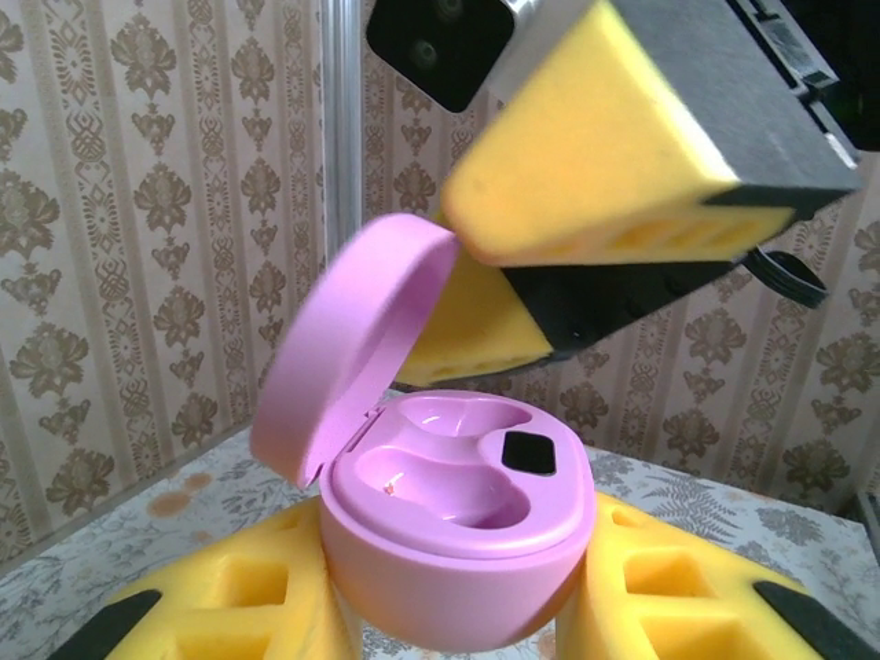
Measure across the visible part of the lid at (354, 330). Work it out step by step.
Real size ≈ 3.9 cm
Opposite edges: (273, 470), (420, 218)
Size in pixels = √((420 - 273)² + (470 - 218)²) = 292 px
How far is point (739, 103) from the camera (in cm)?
8.3
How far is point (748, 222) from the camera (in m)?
0.091
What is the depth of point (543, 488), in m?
0.073
